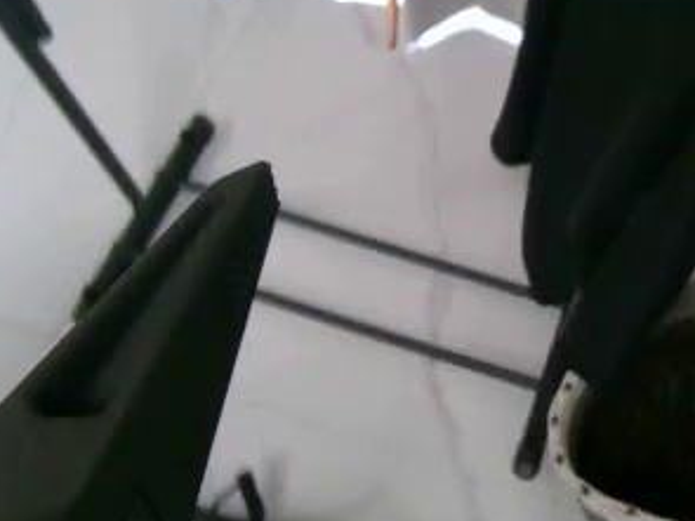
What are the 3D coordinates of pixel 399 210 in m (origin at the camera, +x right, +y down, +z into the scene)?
(0.092, -0.085, 1.315)

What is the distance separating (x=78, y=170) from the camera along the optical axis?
1.406m

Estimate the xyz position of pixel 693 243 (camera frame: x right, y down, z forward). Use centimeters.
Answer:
(21.7, -0.9, 45.2)

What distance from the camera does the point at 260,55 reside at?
57.73 inches

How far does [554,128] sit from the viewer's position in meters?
0.649

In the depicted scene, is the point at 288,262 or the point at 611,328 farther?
the point at 288,262

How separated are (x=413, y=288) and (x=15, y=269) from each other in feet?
2.078

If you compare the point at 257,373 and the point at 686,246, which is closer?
the point at 686,246

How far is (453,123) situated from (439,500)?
2.113 feet

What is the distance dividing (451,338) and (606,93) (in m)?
0.746

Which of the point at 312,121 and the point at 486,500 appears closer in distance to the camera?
the point at 486,500

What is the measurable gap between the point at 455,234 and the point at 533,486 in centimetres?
42.2

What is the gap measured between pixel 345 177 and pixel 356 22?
13.44 inches

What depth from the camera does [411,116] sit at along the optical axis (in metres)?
1.385

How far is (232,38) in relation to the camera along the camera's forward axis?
4.878 feet

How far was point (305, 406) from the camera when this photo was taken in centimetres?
120.7

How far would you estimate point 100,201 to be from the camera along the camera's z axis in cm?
138.0

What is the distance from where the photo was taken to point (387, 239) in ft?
4.258

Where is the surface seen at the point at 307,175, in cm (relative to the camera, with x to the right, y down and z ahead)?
(-6.4, -14.9, 136.1)

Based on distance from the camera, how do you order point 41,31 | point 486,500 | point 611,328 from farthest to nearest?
point 486,500, point 41,31, point 611,328

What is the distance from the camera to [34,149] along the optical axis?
143.1 centimetres

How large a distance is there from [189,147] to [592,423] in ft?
2.649

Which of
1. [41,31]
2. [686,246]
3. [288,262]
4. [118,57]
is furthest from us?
[118,57]
